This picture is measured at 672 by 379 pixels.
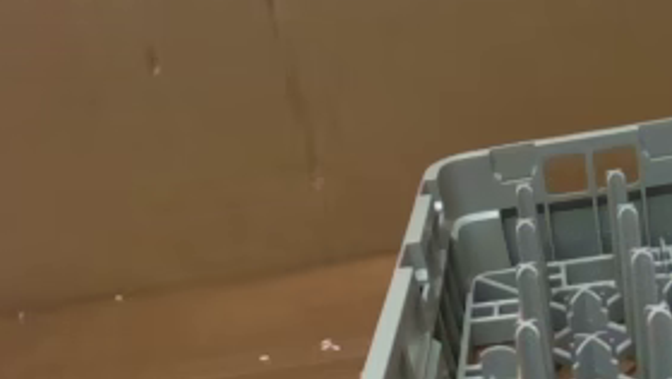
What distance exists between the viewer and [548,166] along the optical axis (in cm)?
50.8

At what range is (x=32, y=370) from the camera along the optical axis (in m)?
0.621

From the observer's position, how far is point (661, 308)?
0.287 meters

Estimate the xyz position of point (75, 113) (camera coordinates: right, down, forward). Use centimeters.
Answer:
(-20.5, -5.8, 66.3)

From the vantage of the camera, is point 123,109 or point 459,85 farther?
point 123,109

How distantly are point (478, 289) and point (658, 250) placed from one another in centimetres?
12.0

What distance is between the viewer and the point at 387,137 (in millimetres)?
623

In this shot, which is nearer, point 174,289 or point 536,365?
point 536,365

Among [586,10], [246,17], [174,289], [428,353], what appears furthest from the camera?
[174,289]

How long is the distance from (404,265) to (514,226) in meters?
0.154

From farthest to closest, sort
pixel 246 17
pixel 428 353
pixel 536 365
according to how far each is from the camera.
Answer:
pixel 246 17 > pixel 428 353 > pixel 536 365

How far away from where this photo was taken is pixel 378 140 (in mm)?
624

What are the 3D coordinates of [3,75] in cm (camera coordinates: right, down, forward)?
(-25.8, -8.7, 66.2)

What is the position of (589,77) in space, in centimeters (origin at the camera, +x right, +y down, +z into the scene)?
(19.1, -8.4, 57.8)

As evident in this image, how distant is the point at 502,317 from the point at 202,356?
0.226 metres

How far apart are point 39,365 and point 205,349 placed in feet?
0.463

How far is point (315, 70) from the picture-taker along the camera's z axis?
614mm

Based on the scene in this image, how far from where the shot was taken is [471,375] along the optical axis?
1.398 feet

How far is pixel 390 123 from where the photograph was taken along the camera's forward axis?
0.618 meters

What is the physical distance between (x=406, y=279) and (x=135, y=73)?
36.1 cm

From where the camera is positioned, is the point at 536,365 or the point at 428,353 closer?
the point at 536,365

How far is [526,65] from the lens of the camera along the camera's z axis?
1.915ft

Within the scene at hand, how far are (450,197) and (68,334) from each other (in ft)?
1.172
